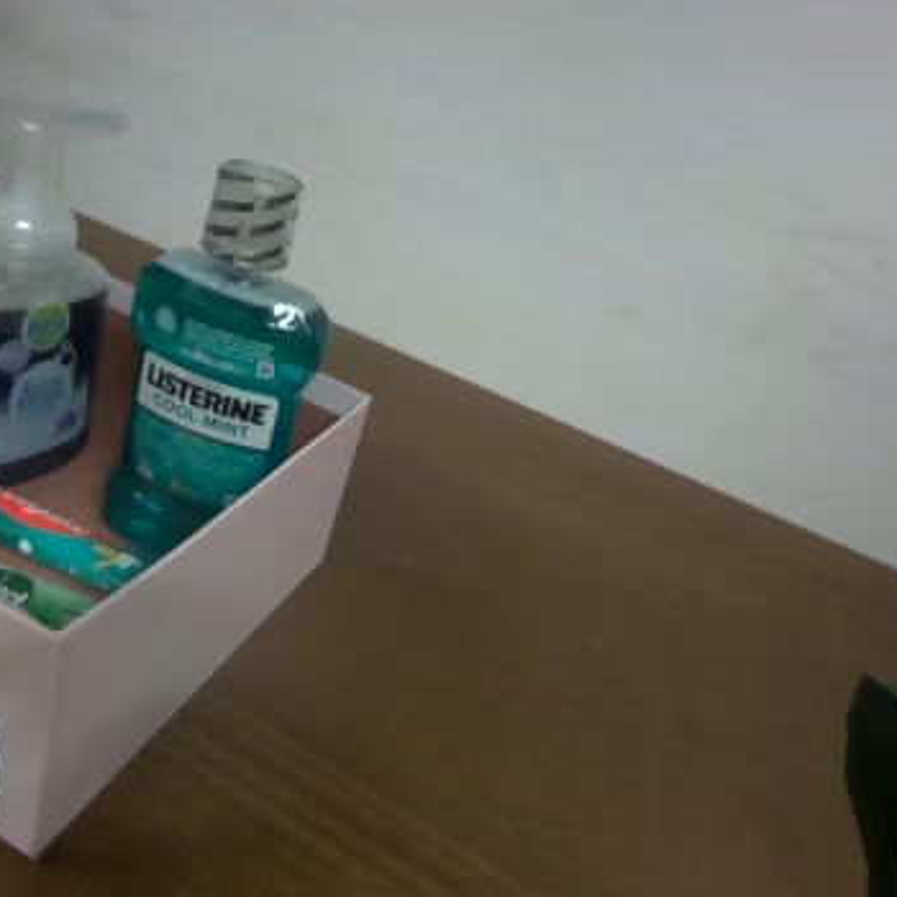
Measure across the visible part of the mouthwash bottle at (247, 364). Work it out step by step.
Real size ≈ 7.1 cm
Edge pixels: (140, 349), (312, 374)
Apparent size = sqrt((312 - 140)^2 + (374 - 349)^2) = 174 px
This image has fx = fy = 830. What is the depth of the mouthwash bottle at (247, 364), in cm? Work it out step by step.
Depth = focal length * real size / apparent size = 830 * 7.1 / 174 = 33.9 cm
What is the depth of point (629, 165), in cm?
55.6
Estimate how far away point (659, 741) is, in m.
0.363
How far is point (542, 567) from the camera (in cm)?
45.6
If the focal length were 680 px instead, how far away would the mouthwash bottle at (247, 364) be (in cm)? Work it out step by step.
Depth = focal length * real size / apparent size = 680 * 7.1 / 174 = 27.7 cm
